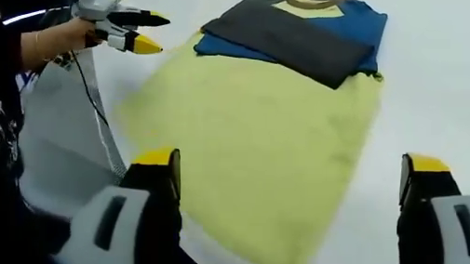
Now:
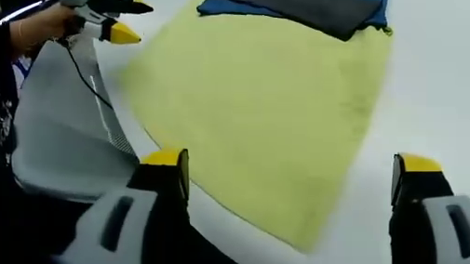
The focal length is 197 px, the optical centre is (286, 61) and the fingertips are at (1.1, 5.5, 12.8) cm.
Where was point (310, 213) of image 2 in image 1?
[296, 250]
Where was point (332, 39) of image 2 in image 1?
[322, 87]
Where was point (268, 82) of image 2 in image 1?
[259, 130]
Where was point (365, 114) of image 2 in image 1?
[352, 166]
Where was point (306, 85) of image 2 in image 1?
[295, 135]
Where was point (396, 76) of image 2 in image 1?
[384, 125]
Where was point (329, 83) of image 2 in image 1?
[318, 133]
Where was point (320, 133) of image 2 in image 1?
[308, 182]
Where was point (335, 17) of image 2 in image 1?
[326, 63]
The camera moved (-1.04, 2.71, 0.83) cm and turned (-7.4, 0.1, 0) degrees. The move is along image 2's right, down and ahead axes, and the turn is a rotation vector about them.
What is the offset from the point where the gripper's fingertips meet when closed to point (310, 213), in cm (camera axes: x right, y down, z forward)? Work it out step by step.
Same point in image 1: (296, 250)
Lens distortion: too large to triangulate
Estimated depth ≈ 11.1 cm
Right of the camera ≈ 1.7 cm
Down from the camera ≈ 11.0 cm
Offset = (right, down, depth) - fingertips = (1.7, 11.0, 11.1) - (1.1, 5.5, 12.8) = (0.6, 5.5, -1.7) cm
Between the fingers? no
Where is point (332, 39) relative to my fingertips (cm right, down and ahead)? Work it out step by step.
Same point in image 1: (322, 87)
Lens distortion: too large to triangulate
Estimated depth ≈ 22.0 cm
Right of the camera ≈ 5.3 cm
Down from the camera ≈ -2.6 cm
Offset = (right, down, depth) - fingertips = (5.3, -2.6, 22.0) - (1.1, 5.5, 12.8) = (4.2, -8.1, 9.2) cm
Between the fingers? no
